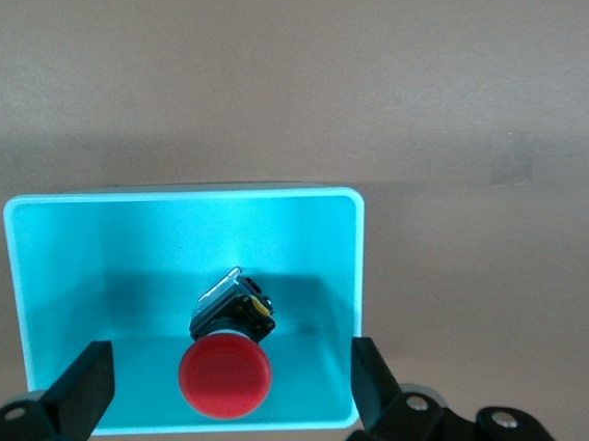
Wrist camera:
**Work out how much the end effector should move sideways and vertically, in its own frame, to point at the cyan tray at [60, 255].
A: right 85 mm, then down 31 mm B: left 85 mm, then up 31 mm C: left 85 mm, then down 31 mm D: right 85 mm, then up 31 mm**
B

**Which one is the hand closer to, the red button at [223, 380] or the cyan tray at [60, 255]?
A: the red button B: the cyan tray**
A

